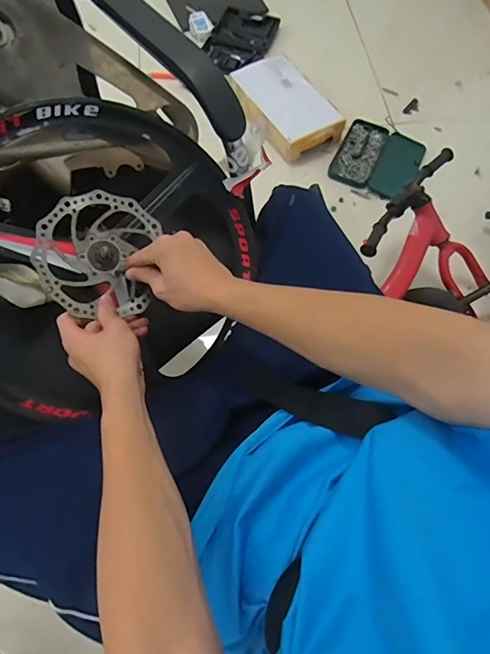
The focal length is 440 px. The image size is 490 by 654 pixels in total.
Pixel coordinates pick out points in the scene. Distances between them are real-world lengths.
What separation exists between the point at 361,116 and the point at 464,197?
1.388ft

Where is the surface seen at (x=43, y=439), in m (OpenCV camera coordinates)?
(-0.241, 0.134, 0.525)

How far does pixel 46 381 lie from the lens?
561 millimetres

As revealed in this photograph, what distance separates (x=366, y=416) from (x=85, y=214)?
38.7 cm

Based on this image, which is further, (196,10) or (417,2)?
(417,2)

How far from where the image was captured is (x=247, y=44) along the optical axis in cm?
153.8

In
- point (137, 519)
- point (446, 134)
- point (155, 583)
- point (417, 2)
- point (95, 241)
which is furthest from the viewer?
point (417, 2)

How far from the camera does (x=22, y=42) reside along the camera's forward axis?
0.561 m

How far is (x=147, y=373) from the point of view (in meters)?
0.584

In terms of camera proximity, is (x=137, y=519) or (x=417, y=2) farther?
(x=417, y=2)

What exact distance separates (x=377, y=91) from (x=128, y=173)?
3.596ft

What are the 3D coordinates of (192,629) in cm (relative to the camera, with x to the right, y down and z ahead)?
(-3.4, 19.8, 28.7)

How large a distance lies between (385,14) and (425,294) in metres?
1.363

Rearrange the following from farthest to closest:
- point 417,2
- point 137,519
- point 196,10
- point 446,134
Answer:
point 417,2, point 196,10, point 446,134, point 137,519

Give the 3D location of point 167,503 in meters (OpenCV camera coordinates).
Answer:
(-0.062, 0.142, 0.353)

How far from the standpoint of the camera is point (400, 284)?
1.001m

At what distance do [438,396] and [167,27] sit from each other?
0.539m

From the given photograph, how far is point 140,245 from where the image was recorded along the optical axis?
1.777 ft

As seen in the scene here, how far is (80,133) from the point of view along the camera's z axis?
0.591 metres

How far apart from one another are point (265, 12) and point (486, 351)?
179.3cm

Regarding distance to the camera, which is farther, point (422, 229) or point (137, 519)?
point (422, 229)

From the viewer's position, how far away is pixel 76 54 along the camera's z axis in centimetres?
58.9

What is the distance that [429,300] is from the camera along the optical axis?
3.402 feet
